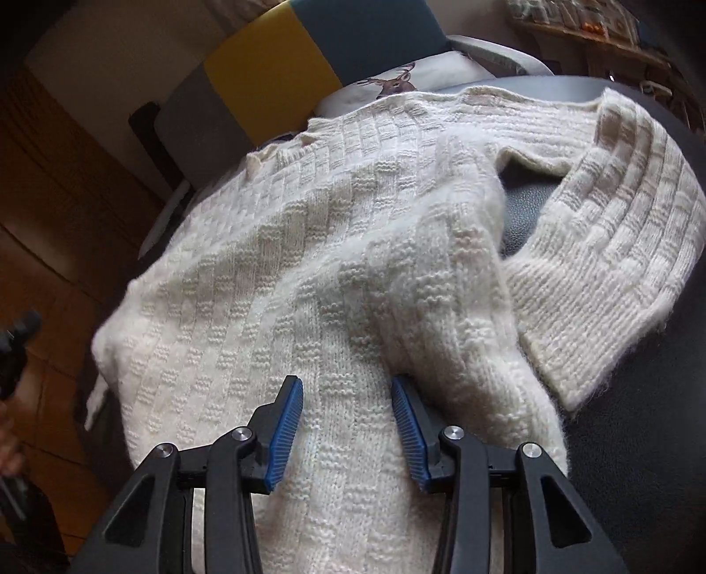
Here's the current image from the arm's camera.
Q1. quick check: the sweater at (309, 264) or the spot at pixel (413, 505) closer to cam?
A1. The spot at pixel (413, 505) is closer to the camera.

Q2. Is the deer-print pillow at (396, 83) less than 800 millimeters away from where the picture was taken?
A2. Yes.

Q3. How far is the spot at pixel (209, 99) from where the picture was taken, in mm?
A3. Its depth is about 650 millimeters.

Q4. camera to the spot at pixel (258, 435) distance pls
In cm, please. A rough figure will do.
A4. Looks like 8 centimeters.

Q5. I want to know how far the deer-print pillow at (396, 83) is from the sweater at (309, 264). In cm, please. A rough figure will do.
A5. Close to 63 centimeters.

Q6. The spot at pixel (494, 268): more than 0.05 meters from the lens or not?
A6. Yes.

